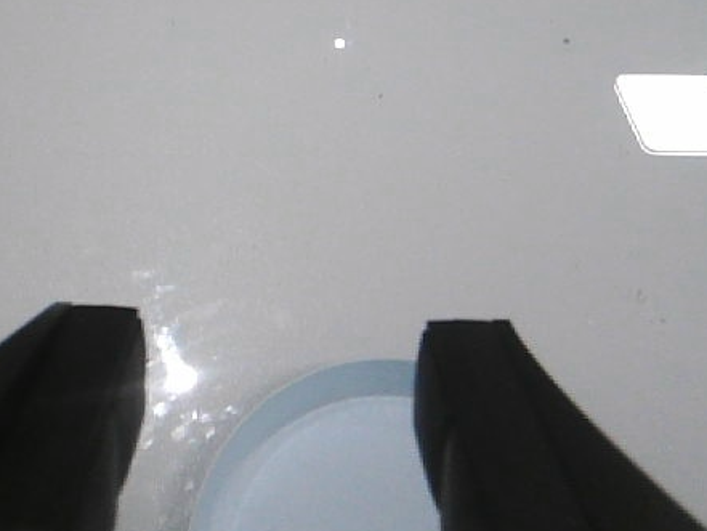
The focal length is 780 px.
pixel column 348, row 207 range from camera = 48.0cm
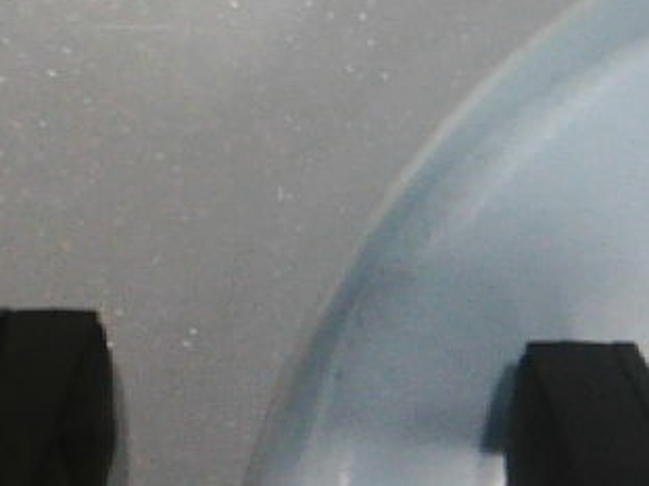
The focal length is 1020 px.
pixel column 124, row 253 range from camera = 12.3cm
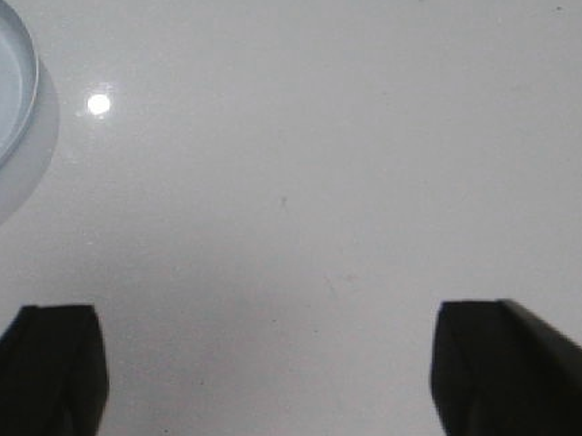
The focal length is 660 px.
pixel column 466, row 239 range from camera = 41.1cm
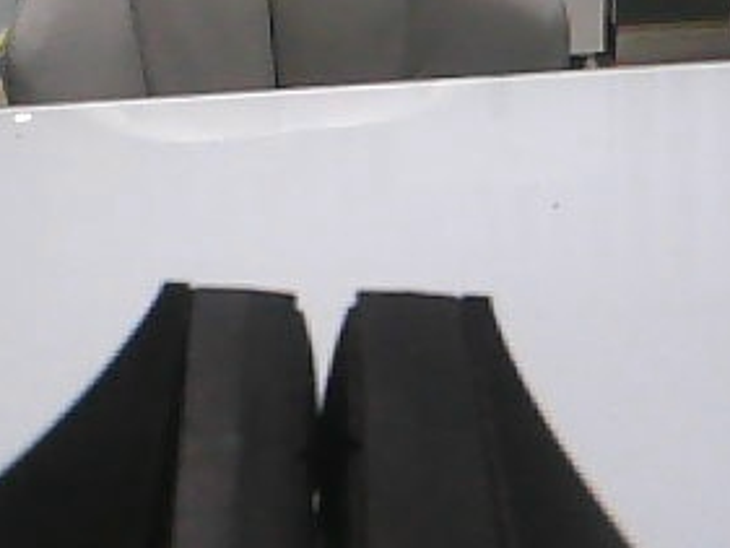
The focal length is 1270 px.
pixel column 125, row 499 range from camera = 8.8cm
